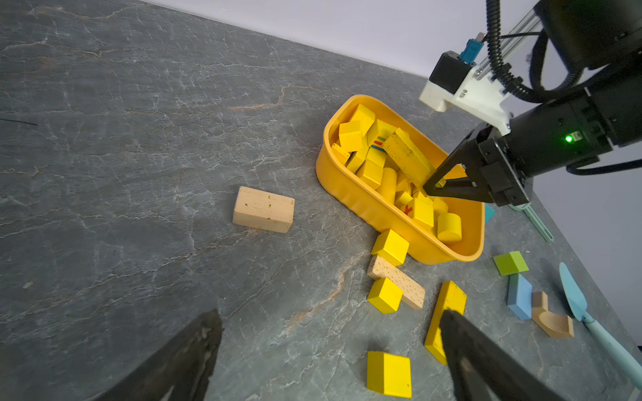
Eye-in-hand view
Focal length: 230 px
[request] How far forward, along the gripper's axis, is the orange tub at (347,190) from the tips of the jaws?
[reply] 19.1 centimetres
[request] Tell me which way, left or right, the TCP should go for the orange tub at (347,190).
[reply] Right
